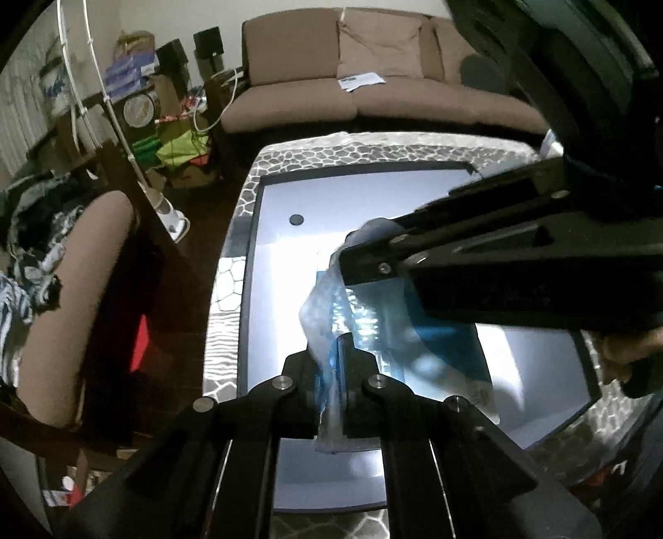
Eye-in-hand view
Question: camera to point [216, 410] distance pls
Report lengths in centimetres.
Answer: 6.5

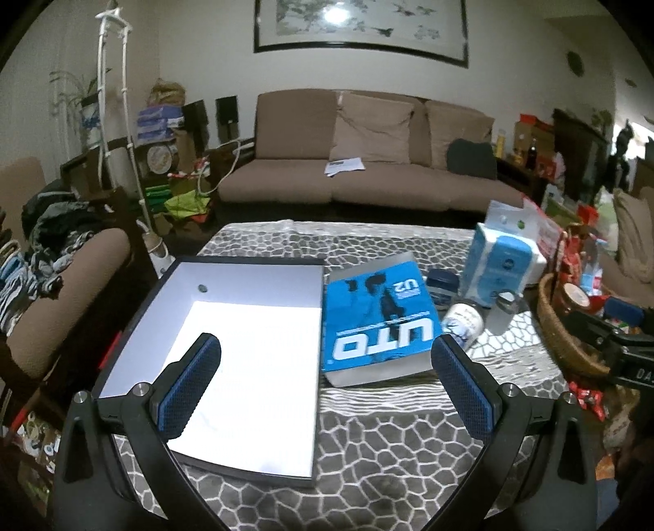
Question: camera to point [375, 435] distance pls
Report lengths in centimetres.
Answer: 27.9

